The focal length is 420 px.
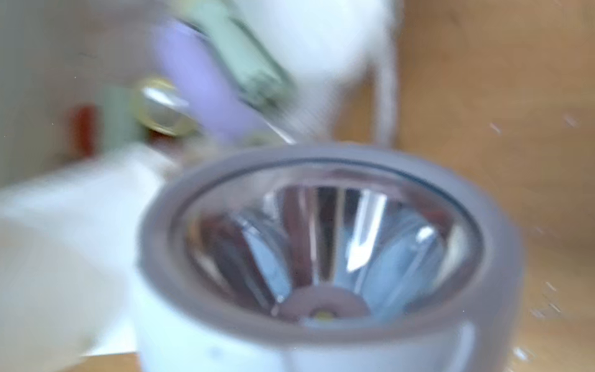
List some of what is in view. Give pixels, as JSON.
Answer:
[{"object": "blue flashlight", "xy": [320, 346]}]

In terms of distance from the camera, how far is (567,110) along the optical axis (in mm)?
285

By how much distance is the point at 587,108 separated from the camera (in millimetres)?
281

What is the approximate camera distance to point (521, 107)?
29.8 centimetres

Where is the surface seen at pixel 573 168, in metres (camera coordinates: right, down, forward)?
(0.183, -0.011, 0.274)

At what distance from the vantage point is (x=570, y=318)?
0.821ft

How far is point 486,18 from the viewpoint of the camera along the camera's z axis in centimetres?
32.9

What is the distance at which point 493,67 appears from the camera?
0.315 m

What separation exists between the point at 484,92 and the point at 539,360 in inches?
6.93

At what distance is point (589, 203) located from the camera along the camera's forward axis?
0.866ft

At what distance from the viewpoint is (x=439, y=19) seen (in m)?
0.344

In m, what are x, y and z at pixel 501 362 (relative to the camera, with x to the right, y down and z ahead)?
(0.035, 0.028, 0.069)
